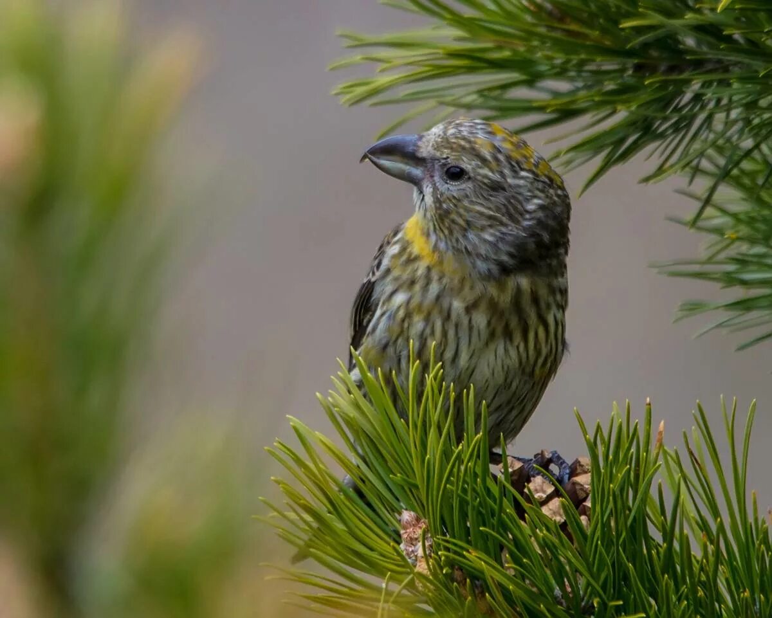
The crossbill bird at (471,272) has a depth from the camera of 54.2cm.
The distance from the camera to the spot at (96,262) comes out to 35.4cm.
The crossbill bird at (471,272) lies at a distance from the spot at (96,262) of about 20.8cm.
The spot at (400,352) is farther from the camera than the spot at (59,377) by 19.5cm.
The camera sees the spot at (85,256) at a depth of 35.3cm.
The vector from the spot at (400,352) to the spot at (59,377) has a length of 20.8cm.
